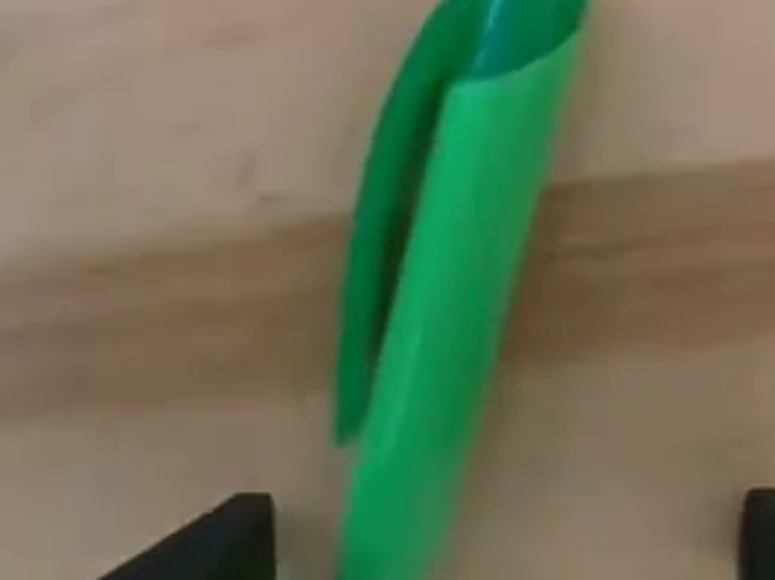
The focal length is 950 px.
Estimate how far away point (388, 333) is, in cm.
10.0
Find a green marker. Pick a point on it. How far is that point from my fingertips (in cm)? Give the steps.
Where the fingertips would meet: at (531, 546), depth ≈ 10.9 cm
Green marker: at (453, 269), depth ≈ 9.6 cm
Forward = object depth - fingertip depth = 9.6 - 10.9 = -1.3 cm
Right of the fingertips ≈ -0.9 cm
Down from the fingertips ≈ -3.0 cm
Distance = √(forward² + right² + down²) = √((-1.3)² + (-0.9)² + (-3.0)²) = 3.4 cm
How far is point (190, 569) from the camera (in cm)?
8.2
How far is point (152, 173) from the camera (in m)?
0.101
